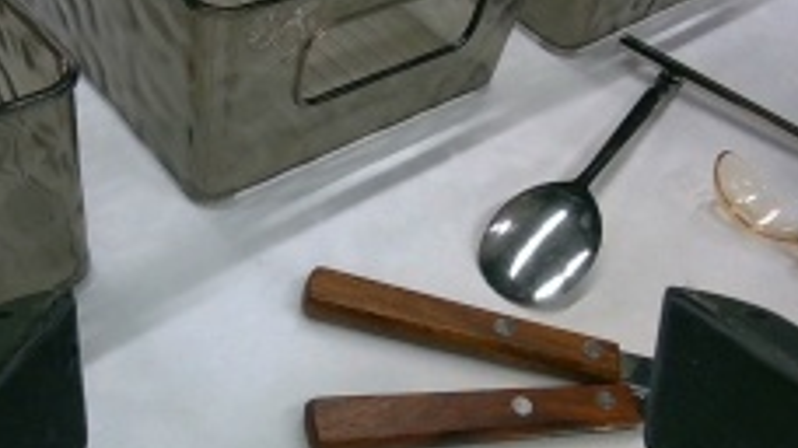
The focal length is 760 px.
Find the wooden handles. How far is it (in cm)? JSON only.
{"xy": [460, 327], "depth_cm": 23.0}
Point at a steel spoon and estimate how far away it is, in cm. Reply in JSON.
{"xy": [540, 236], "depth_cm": 26.0}
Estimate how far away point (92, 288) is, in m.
0.233
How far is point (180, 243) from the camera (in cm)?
24.9
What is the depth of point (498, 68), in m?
0.335
